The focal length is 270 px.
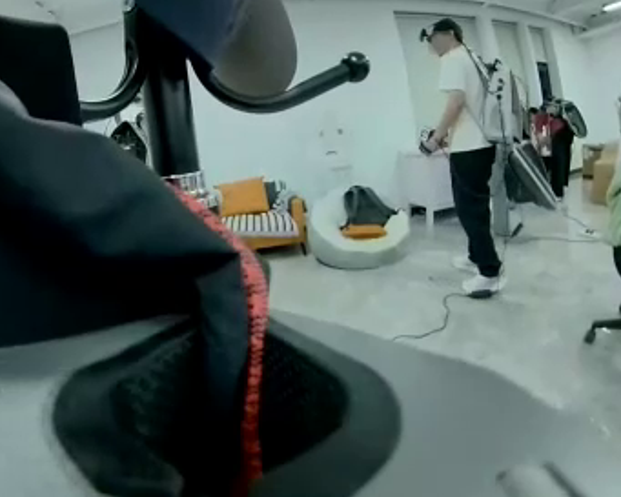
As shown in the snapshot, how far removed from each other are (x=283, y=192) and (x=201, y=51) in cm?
267.9

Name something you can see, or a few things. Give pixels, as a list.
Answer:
- cloth (31, 197)

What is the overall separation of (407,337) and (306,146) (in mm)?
2004

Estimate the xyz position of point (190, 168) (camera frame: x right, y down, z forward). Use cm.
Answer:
(-7.1, -4.6, 14.9)

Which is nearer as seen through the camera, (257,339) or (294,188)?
(257,339)

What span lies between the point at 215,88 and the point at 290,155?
271.7 cm

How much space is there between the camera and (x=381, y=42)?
2.630 m

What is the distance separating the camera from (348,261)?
2277mm

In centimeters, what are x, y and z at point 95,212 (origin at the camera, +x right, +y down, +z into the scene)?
(-7.5, -0.9, 7.8)

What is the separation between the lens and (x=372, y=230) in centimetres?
240.3

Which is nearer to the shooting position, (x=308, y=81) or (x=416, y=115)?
(x=308, y=81)

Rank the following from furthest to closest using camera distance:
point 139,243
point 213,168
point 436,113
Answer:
point 436,113, point 213,168, point 139,243

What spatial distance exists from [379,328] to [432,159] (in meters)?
1.943

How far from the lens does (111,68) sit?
1.949 metres

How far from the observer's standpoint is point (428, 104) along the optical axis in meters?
3.027

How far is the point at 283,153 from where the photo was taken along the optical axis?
8.872ft

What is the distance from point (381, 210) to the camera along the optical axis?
252.7 centimetres

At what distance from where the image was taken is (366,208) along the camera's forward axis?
2.521 metres
